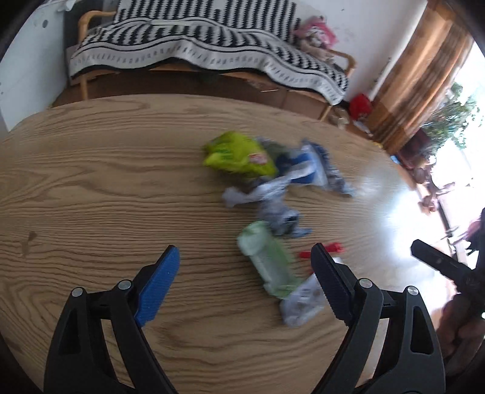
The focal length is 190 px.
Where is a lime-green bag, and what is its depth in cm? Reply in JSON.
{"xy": [239, 156], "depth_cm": 19.4}
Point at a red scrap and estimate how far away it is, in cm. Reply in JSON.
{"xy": [334, 247], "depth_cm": 20.4}
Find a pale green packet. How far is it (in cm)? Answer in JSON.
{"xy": [267, 258], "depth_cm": 16.8}
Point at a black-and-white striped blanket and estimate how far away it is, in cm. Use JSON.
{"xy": [197, 55], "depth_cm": 65.7}
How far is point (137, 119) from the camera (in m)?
0.242
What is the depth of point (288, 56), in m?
0.759
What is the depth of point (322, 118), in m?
1.229
